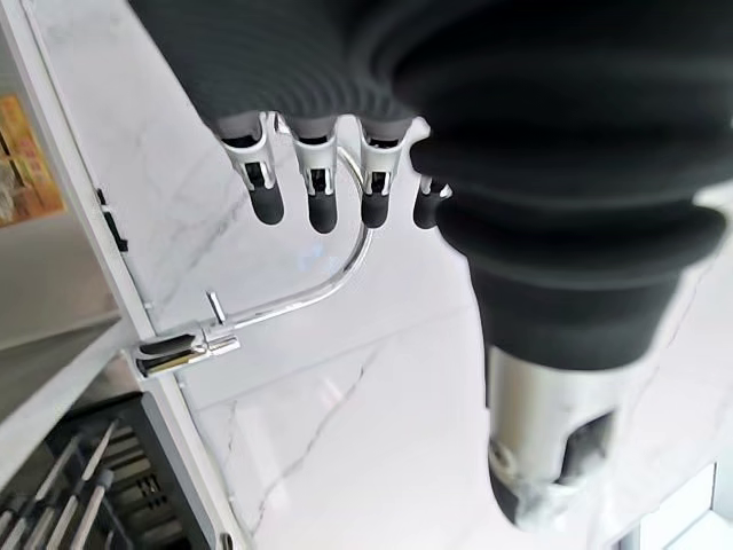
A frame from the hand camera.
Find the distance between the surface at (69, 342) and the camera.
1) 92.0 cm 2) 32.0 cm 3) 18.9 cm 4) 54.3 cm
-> 2
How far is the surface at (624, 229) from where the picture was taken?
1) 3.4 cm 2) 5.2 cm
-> 2
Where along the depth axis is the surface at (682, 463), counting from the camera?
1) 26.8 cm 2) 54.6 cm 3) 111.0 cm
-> 3
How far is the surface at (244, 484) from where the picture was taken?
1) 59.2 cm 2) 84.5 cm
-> 1
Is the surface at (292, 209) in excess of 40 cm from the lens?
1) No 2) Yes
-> 2
